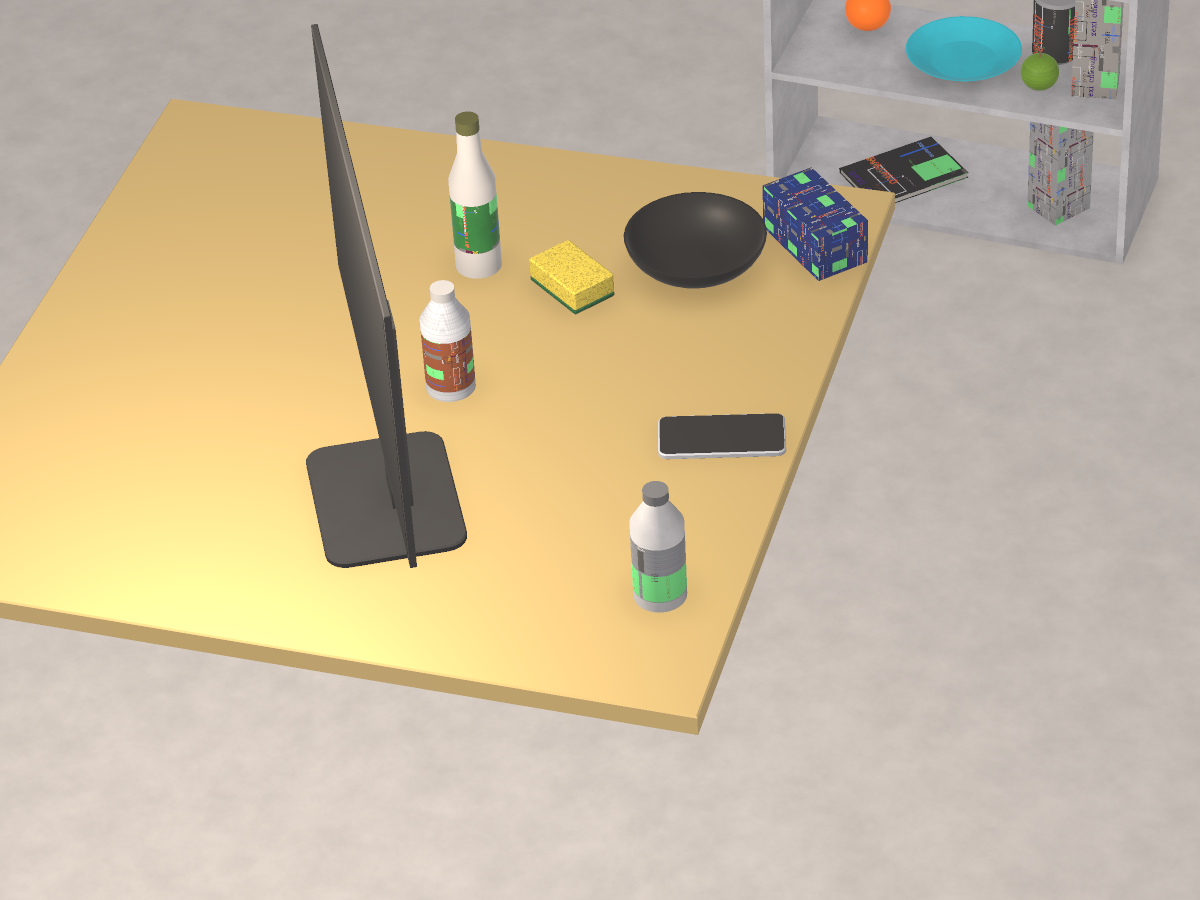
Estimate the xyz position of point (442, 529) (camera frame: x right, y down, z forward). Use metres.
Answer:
(-0.187, 0.094, 4.402)

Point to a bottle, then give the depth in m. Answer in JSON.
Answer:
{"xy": [447, 345], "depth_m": 4.543}

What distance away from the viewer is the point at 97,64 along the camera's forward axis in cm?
639.6

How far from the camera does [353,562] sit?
436.6 cm

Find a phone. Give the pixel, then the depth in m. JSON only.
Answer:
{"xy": [721, 436], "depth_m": 4.513}

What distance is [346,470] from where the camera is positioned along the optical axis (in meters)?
4.493

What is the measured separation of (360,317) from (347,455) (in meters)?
0.266

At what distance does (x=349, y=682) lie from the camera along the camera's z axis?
518.3cm

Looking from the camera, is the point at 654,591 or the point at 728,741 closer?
the point at 654,591

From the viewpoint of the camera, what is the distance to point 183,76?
20.852 feet

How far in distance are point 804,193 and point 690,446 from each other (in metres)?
0.459

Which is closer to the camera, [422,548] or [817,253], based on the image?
[422,548]

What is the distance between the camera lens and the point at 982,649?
16.980 feet

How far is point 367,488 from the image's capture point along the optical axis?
4.466 metres

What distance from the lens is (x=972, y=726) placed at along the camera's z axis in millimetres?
5060

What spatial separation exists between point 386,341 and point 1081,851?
1.421 meters

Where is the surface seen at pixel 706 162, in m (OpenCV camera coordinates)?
(0.175, -0.472, 6.094)

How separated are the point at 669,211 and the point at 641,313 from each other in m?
0.180

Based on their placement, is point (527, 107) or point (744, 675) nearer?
point (744, 675)
